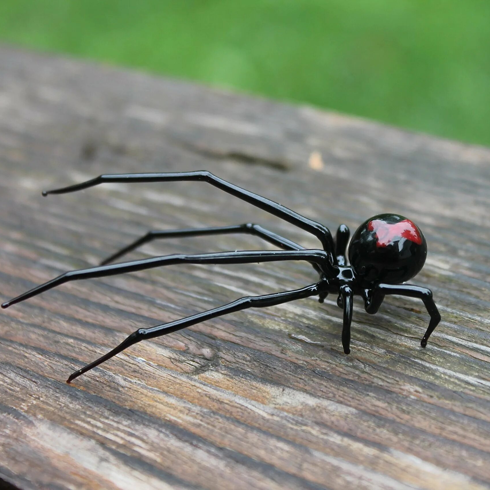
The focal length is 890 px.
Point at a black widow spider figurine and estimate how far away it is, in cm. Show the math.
Pixel: (337, 270)
Edge pixels: (5, 302), (422, 264)
Apparent size = sqrt((422 - 5)**2 + (302 - 264)**2) = 419 px
True size ~ 6.8 cm
Depth = focal length * true size / apparent size = 890 * 6.8 / 419 = 14.4 cm
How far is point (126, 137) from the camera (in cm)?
18.7
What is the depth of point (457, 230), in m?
0.16
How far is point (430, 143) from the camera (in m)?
0.18
